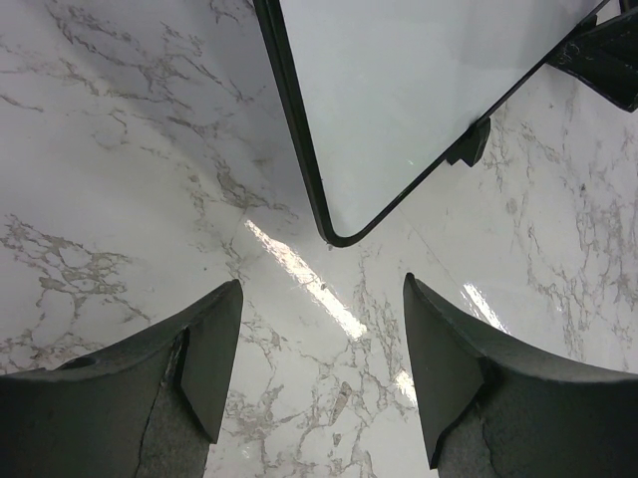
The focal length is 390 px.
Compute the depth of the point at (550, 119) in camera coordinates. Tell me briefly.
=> From the lens, the point at (550, 119) is about 0.320 m away.
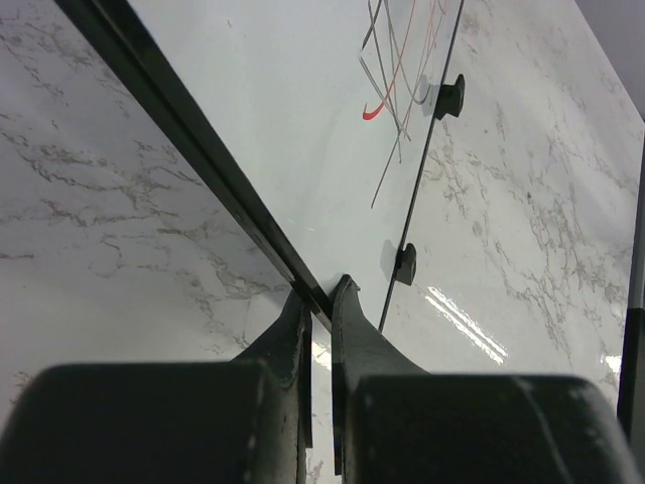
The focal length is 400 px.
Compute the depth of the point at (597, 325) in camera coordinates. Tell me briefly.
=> From the lens, the point at (597, 325) is about 0.426 m away.
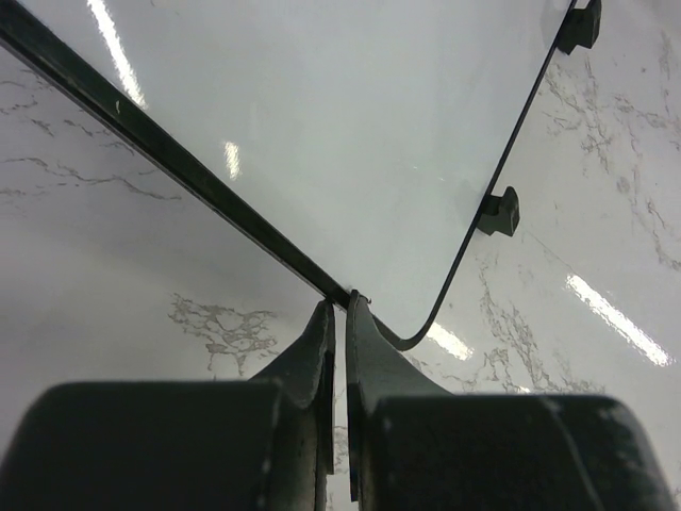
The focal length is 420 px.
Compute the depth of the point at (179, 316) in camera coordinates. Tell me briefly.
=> From the lens, the point at (179, 316) is about 0.193 m away.
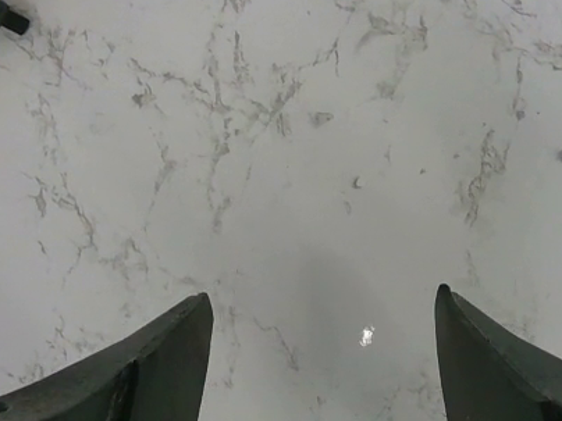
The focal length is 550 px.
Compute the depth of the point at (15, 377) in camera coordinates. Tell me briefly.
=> From the lens, the point at (15, 377) is about 0.273 m away.
